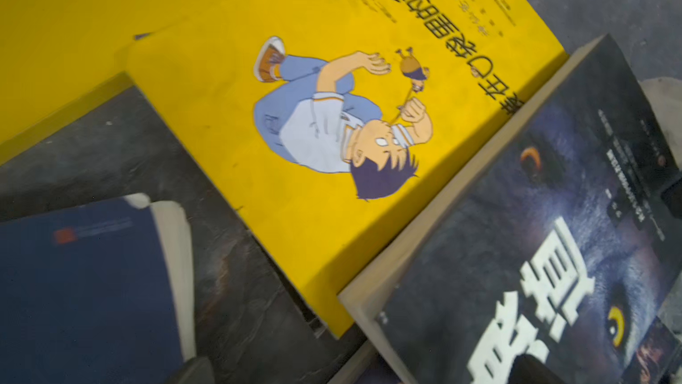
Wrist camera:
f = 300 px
If the yellow cartoon book were slid to the cover at 71,346, which way would it move in the image, down or up? Answer: Down
Relative to the yellow cartoon book, is the cover at 71,346 on the left or the right in the image? Answer: Left
